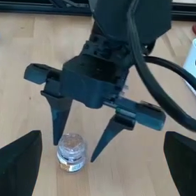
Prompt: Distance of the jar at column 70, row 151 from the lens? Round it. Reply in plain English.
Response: The camera is 29 centimetres from the jar at column 70, row 151.

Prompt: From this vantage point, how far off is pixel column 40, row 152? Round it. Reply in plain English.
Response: The depth is 10 centimetres.

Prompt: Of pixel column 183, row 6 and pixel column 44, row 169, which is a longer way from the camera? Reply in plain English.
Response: Pixel column 183, row 6 is farther.

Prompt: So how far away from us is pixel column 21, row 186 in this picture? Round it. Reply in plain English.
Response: I'd estimate 8 centimetres.

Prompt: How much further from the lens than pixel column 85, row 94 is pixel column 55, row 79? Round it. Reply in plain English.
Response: Looks like 6 centimetres.

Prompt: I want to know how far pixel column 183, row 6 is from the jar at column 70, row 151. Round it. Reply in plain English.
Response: ~60 centimetres

